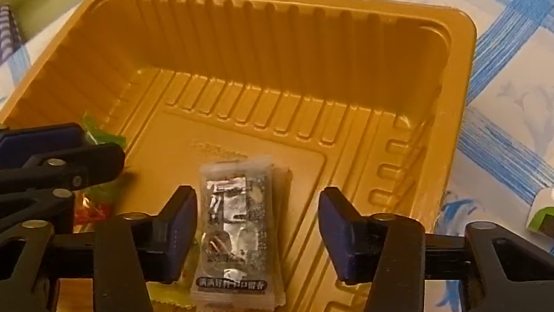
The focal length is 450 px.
| grip width for the silver snack packet near 237,236 | 39 millimeters |
| the orange tray near 458,58 range from camera | 194 millimeters |
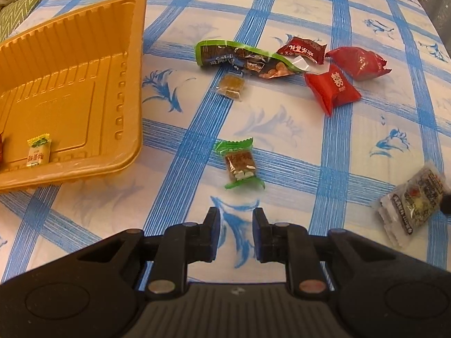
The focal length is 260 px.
| the orange tray near 134,77 range from camera | 166 millimeters |
